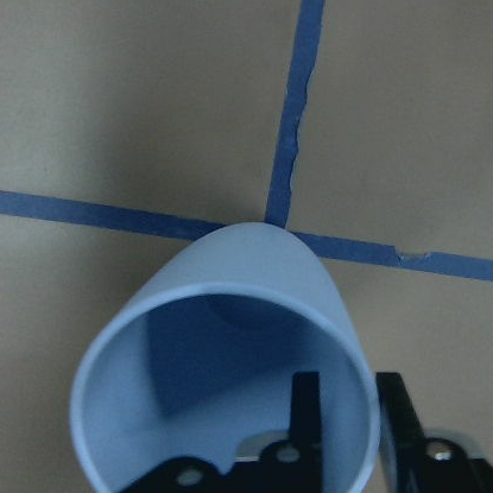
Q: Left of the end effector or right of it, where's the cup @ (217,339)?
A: left
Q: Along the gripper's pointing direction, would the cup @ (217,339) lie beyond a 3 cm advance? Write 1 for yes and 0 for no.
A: 1
